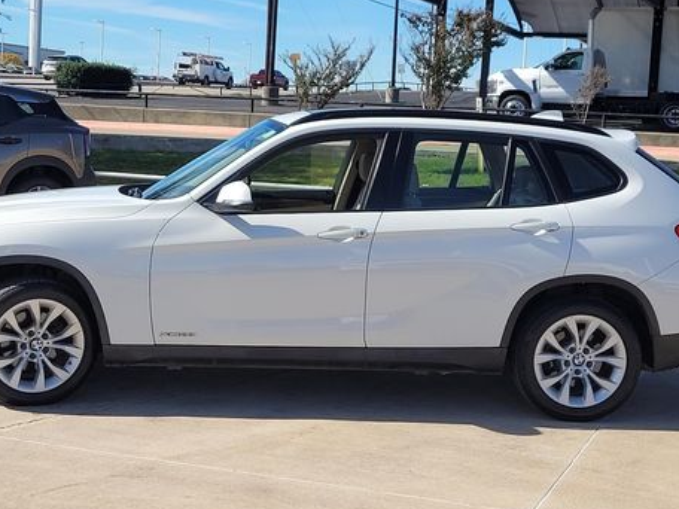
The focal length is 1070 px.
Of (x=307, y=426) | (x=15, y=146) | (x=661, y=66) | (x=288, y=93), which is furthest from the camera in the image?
(x=288, y=93)

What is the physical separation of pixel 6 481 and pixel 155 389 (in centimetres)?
167

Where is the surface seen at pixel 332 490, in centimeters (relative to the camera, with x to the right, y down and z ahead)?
(-3, 105, 477)

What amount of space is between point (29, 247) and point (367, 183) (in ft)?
6.06

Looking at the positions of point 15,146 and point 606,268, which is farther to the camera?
point 15,146

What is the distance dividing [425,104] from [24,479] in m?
20.5

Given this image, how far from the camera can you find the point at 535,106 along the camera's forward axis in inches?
1227

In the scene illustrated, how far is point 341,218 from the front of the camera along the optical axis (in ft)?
18.9

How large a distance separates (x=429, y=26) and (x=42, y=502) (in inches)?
847

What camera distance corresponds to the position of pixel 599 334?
19.5 ft

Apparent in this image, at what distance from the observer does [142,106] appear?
3189 cm

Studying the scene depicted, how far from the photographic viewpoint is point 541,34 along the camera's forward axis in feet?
146

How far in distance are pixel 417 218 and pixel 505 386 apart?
1.53 m

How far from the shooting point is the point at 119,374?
6607mm

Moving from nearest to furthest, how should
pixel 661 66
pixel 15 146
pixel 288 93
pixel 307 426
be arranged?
pixel 307 426 < pixel 15 146 < pixel 661 66 < pixel 288 93

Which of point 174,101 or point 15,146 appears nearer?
point 15,146

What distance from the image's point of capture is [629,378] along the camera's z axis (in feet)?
19.5

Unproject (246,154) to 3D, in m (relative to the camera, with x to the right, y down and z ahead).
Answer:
(-0.51, -0.55, 5.89)

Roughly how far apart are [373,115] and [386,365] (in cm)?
142

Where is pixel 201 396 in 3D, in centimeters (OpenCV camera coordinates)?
(-80, 82, 619)

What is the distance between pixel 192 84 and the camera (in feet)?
212

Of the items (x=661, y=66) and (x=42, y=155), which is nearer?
(x=42, y=155)

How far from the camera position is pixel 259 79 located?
7010 centimetres
